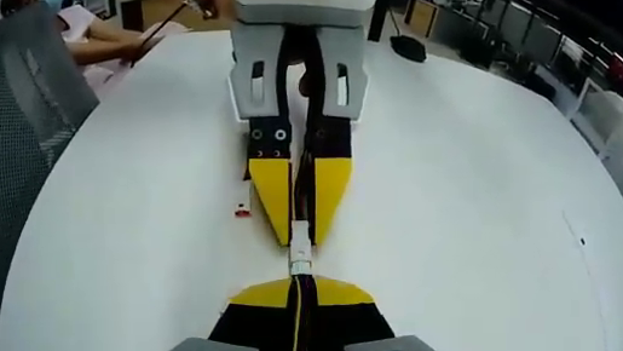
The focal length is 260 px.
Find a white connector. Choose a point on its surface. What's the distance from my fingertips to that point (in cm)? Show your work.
Where the fingertips would meet: pixel (317, 272), depth ≈ 12.8 cm
White connector: pixel (300, 260), depth ≈ 13.3 cm
Ahead = object depth − fingertip depth = 13.3 − 12.8 = 0.5 cm
Right of the fingertips ≈ -0.9 cm
Down from the fingertips ≈ -0.5 cm
Total distance = √(ahead² + right² + down²) = √(0.5² + (-0.9)² + (-0.5)²) = 1.1 cm
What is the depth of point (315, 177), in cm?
13.4
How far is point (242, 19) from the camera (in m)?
0.13
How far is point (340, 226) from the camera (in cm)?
16.3
